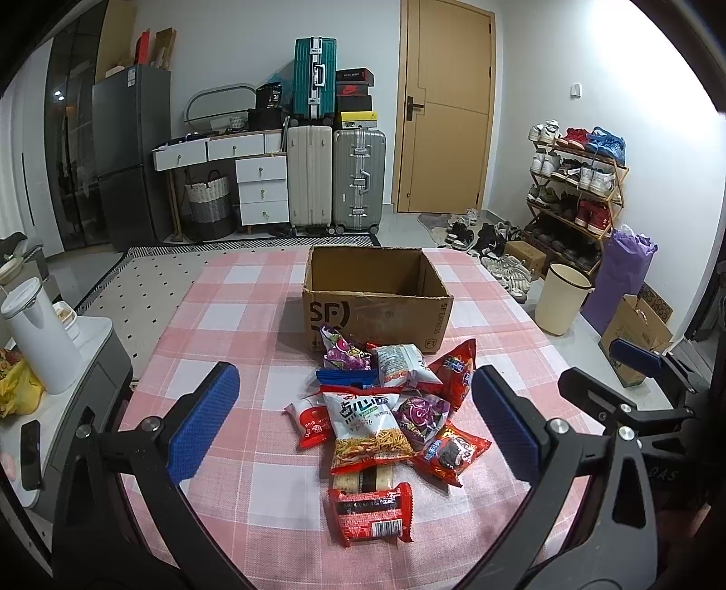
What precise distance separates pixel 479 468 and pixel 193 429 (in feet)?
1.179

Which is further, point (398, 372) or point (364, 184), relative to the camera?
point (364, 184)

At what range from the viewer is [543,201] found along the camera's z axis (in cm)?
201.5

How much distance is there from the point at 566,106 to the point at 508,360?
8.986ft

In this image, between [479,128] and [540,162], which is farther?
[479,128]

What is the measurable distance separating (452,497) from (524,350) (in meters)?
0.353

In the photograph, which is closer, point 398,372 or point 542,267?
point 398,372

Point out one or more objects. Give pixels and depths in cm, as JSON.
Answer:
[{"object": "shoe rack", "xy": [574, 181], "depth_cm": 151.3}, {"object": "wooden door", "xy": [443, 106], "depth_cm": 268.4}]

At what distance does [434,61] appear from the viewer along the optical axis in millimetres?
2369

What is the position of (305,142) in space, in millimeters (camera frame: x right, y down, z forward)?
(-448, -1262, 2192)

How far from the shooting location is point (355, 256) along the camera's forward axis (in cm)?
58.8

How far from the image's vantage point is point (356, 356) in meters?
0.394

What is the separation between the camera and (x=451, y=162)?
306.3cm

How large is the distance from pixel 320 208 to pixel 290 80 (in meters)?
1.336

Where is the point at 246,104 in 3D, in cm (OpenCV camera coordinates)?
(-102.7, -169.1, 205.3)

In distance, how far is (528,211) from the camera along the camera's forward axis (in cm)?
252.2

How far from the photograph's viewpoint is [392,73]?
2422 mm

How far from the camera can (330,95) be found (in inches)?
83.46
